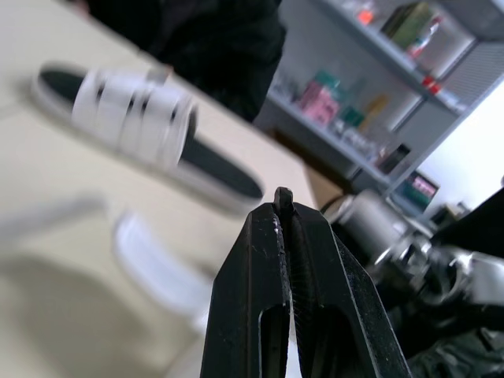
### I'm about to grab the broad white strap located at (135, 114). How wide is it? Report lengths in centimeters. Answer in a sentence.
The broad white strap located at (135, 114) has a width of 10.3 centimeters.

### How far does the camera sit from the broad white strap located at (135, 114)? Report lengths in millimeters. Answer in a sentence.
Relative to the camera, the broad white strap located at (135, 114) sits at a depth of 293 millimeters.

